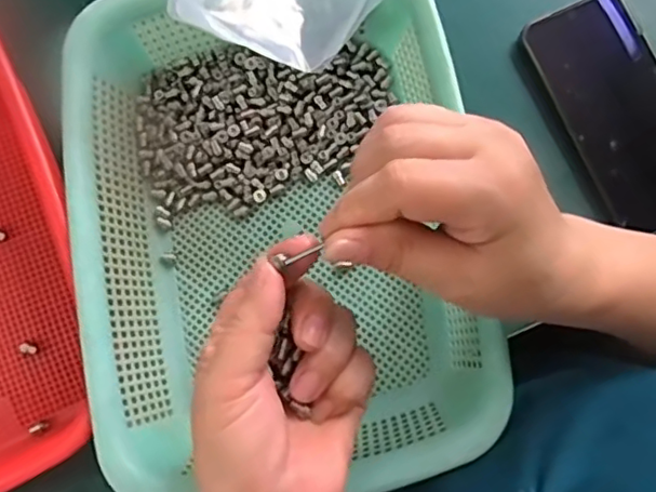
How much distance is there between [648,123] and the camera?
0.405m

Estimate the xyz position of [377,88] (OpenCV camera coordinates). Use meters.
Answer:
(0.034, -0.106, 0.419)

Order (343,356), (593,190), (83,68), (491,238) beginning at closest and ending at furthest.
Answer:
(491,238) < (343,356) < (83,68) < (593,190)

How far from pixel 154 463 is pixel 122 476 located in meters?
0.019

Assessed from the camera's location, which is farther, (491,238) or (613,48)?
(613,48)

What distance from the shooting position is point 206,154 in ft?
1.374

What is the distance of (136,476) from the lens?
0.346 m

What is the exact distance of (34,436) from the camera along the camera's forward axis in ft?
1.368

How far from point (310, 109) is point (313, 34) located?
2.59 inches

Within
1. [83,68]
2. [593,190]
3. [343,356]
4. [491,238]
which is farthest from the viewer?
[593,190]

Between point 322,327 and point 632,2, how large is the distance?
1.048 ft

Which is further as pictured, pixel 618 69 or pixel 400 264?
pixel 618 69

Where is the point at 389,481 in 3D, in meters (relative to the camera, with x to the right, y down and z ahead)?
(0.032, 0.119, 0.332)

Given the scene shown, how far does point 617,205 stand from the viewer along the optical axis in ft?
1.319

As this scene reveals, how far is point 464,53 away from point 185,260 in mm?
235

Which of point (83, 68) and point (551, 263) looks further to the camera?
point (83, 68)

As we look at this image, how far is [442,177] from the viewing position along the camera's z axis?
0.240 meters

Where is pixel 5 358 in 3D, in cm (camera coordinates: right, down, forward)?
(-20.8, 7.2, 42.7)

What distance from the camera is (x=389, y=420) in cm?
39.0

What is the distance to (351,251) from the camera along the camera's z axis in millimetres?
257

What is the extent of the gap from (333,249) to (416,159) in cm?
4.9

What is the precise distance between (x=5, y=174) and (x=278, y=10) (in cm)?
22.2

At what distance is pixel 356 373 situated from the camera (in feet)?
0.975
